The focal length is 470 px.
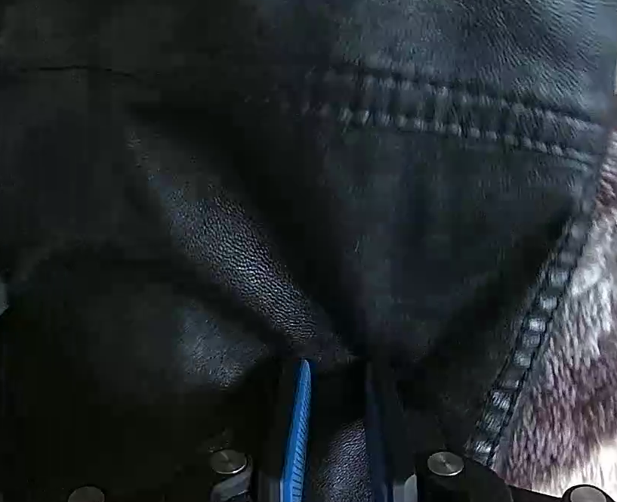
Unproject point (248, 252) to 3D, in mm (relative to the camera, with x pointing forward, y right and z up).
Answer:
(113, -15, 0)

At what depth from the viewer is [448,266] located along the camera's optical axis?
0.340 ft

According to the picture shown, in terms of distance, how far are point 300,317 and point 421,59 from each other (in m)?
0.067

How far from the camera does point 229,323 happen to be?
0.117 metres

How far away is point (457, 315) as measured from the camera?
0.105 m

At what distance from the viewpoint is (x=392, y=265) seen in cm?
10.5

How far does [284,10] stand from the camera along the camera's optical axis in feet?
0.319

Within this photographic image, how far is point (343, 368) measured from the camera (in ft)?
0.376

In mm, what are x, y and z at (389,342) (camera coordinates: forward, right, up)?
(110, 20, -22)

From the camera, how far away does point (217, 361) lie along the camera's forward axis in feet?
0.386

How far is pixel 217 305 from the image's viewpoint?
0.117 meters

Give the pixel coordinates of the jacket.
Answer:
[310, 4]

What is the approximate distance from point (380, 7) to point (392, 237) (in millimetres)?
53
